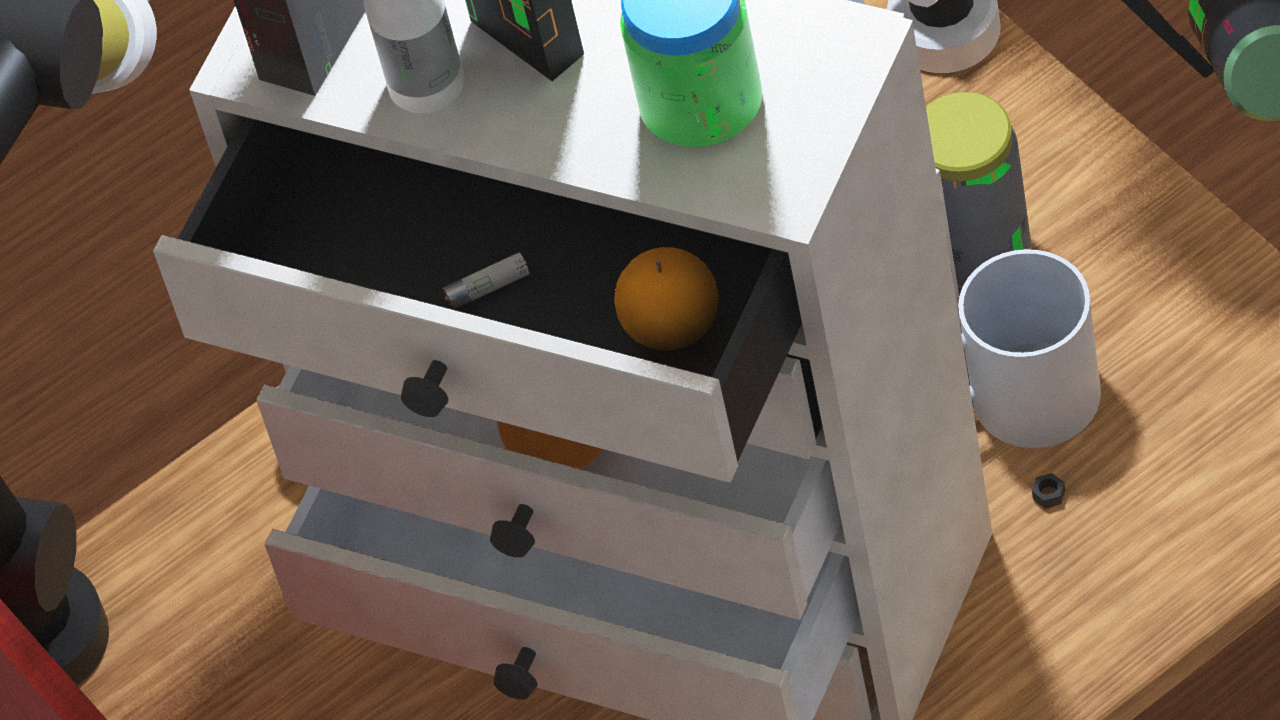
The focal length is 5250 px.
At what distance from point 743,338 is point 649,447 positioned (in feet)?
0.289

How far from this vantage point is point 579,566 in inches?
131.11

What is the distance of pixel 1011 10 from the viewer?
4723mm

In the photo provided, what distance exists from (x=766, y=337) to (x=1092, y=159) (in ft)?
2.271

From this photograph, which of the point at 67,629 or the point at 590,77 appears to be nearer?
the point at 590,77

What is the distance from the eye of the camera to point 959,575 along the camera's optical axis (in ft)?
11.141

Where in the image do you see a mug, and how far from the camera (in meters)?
(1030,348), 3.522 meters

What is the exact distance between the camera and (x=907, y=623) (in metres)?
3.308

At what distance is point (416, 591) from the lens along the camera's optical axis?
3.241 metres

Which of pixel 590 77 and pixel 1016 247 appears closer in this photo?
pixel 590 77

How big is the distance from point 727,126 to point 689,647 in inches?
14.82

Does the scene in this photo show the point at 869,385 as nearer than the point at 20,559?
Yes

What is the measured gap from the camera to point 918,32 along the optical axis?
3.650 meters

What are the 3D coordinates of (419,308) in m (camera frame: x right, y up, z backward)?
(-0.124, 0.029, -2.960)

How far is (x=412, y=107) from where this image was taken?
118.81 inches

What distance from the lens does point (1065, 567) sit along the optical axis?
3.423 metres

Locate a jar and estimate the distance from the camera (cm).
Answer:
(978, 179), 345.0 cm

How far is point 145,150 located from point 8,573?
143.7 cm

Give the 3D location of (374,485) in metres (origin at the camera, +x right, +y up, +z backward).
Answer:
(-0.164, -0.077, -3.233)
